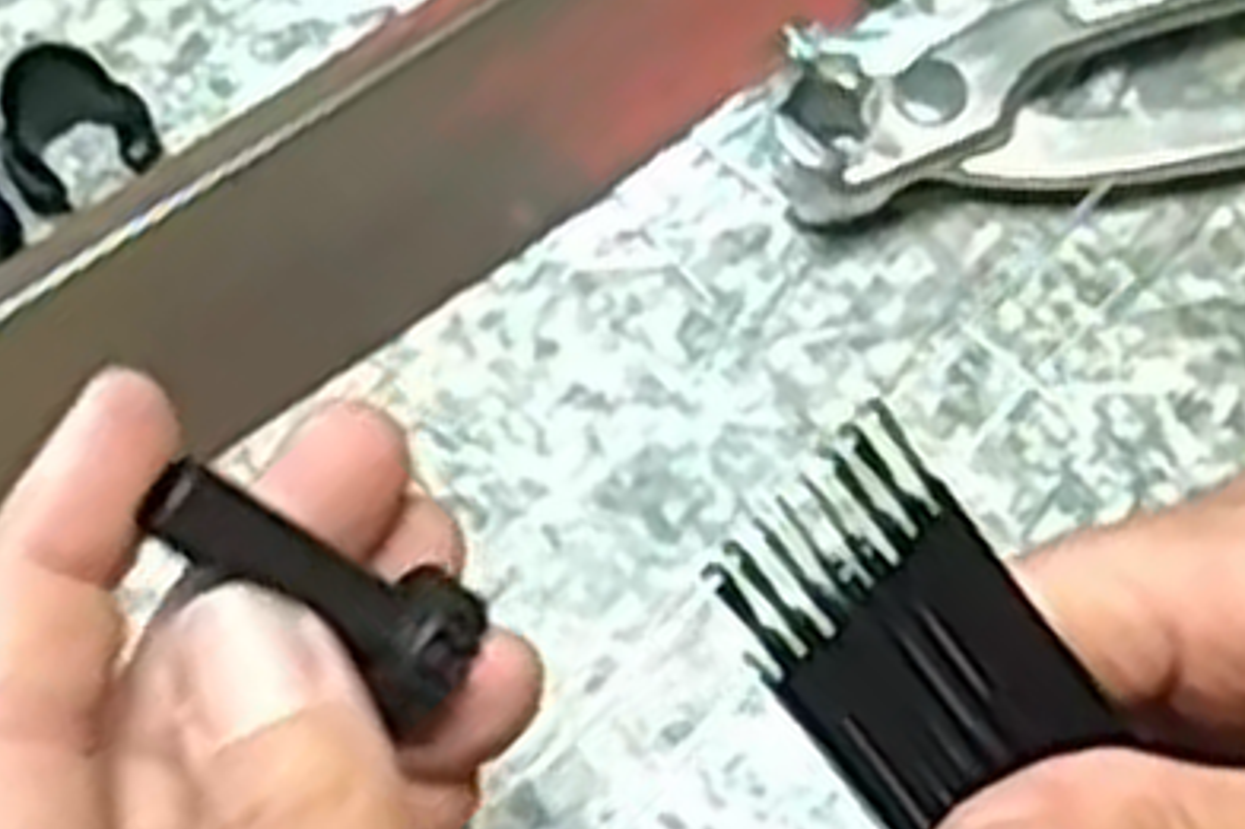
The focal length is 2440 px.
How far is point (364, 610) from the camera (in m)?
0.264
